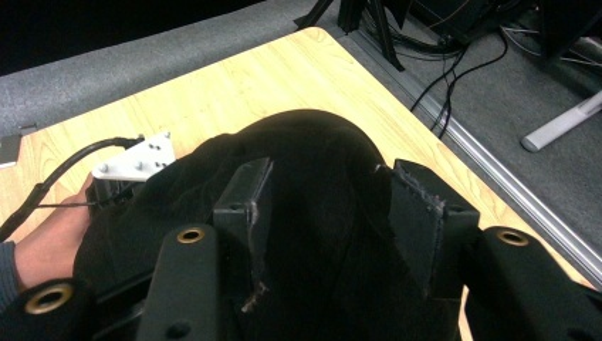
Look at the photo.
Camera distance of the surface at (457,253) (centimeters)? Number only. 7.7
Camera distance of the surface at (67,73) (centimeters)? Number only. 115.6
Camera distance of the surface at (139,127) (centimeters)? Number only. 43.9
